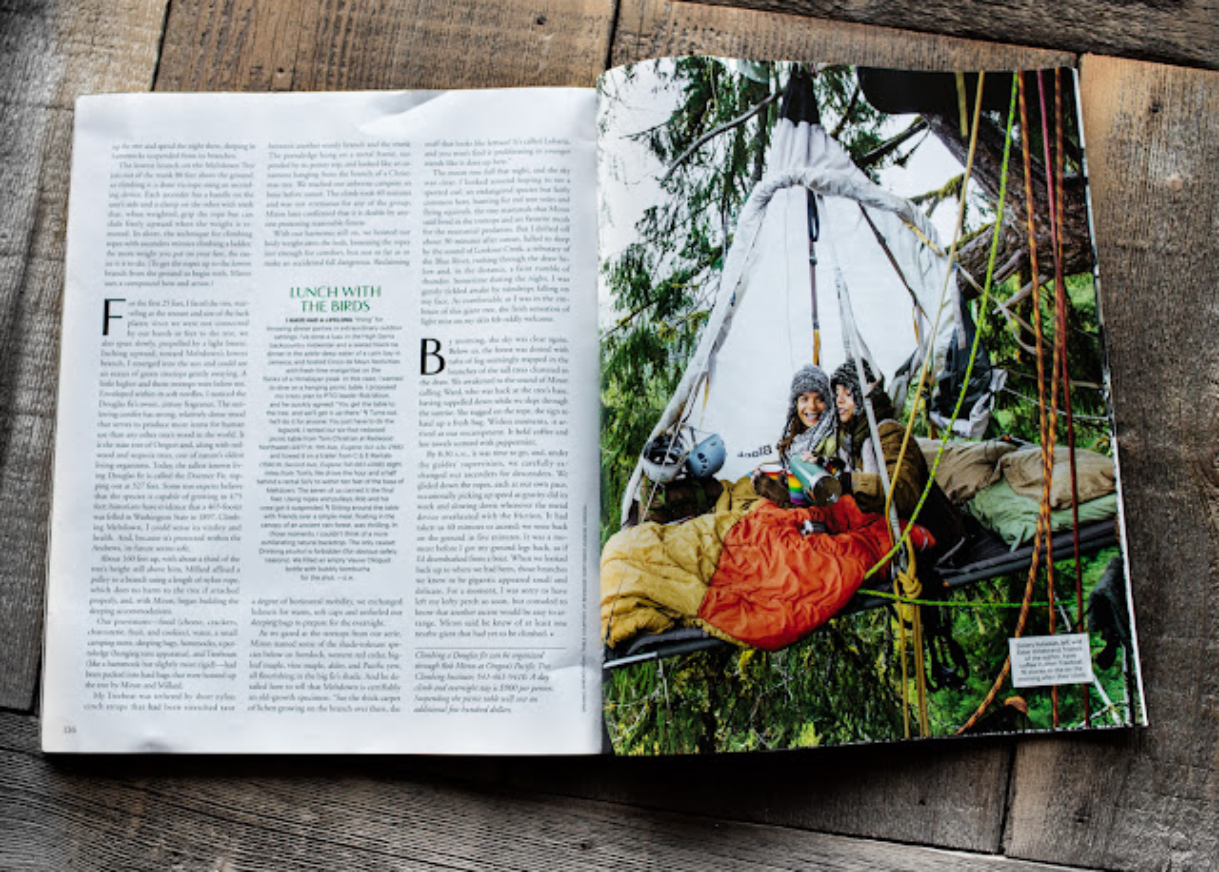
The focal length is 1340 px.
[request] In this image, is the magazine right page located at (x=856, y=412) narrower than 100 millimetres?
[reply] No
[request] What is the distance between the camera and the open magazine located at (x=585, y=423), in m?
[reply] ~0.534 metres
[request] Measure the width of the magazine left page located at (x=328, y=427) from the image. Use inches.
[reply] ~8.4 inches
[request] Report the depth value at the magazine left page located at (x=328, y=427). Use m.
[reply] ~0.540 metres
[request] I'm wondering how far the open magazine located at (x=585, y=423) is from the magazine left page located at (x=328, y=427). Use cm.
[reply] ~10.4 centimetres
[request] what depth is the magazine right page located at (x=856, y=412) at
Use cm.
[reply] ~52.4 centimetres
